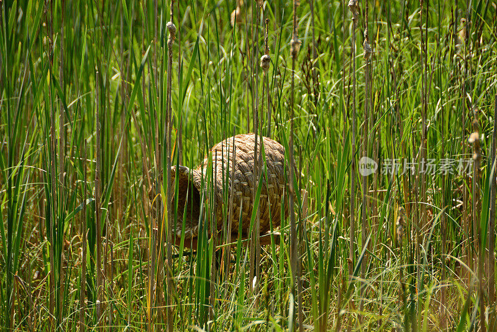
The maximum extent of the dry reed stalk at (97, 203) is roughly 1.02 m.
Relative to the camera, the dry reed stalk at (97, 203) sits at a depth of 2.70 m.
